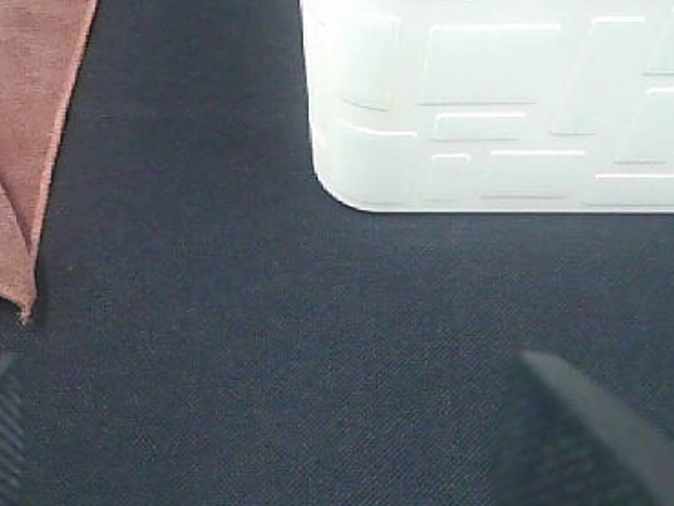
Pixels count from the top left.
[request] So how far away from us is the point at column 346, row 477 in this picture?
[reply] 365mm.
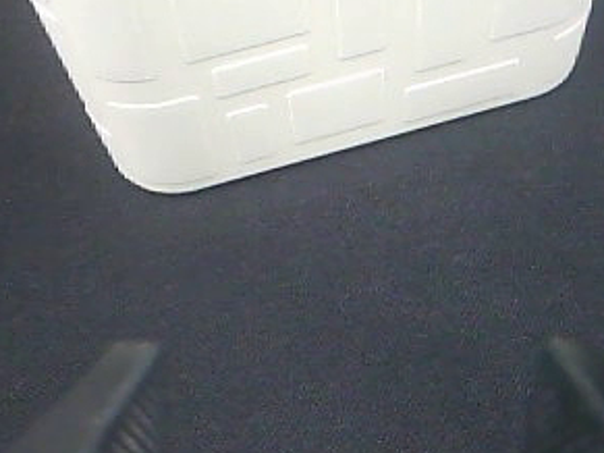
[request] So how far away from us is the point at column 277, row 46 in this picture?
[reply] 341mm.
